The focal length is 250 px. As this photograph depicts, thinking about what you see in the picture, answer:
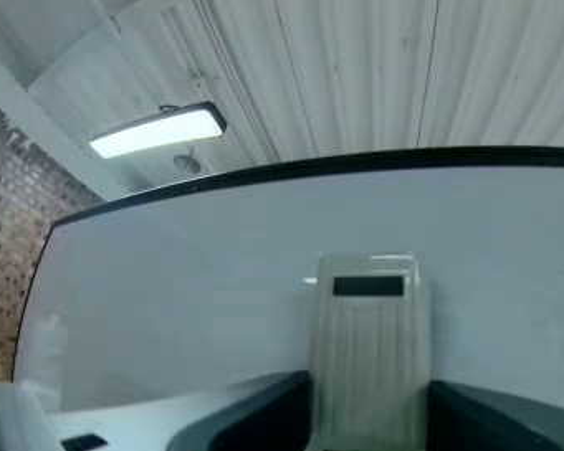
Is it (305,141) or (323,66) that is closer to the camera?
(323,66)

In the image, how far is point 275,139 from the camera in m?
1.932

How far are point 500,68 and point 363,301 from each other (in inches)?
62.45

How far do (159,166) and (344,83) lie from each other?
209.6cm

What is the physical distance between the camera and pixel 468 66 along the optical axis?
95.0cm

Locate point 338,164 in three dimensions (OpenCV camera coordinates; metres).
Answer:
(0.046, -0.053, 0.206)

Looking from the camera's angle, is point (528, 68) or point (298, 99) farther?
point (298, 99)

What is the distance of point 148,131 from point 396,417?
1763mm

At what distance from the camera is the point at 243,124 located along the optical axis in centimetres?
187.0

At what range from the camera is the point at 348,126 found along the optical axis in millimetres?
1618

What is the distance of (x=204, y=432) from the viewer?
0.170ft

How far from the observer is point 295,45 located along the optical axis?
48.37 inches

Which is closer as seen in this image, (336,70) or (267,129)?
(336,70)

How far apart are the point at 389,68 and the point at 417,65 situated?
15.5 cm

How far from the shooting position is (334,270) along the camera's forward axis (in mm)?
104

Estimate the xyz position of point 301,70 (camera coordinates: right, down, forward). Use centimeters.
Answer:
(6.8, -90.0, 135.4)

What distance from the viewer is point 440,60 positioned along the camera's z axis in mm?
997

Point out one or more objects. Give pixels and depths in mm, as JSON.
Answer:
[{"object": "eraser", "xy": [369, 384], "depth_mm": 83}]
